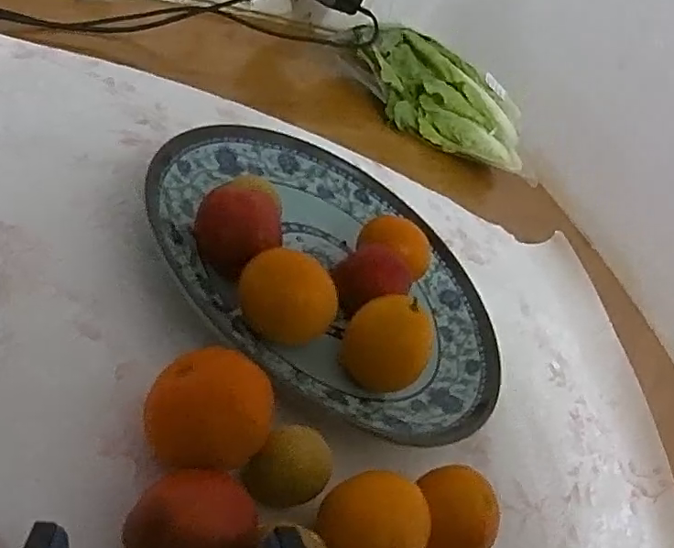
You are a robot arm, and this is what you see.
From the viewpoint of this photo, point [578, 104] is sixty-seven centimetres away.
The estimated distance from point [585, 149] to point [533, 488] is fifty-six centimetres.
In camera coordinates, point [533, 488] has a depth of twenty-four centimetres.
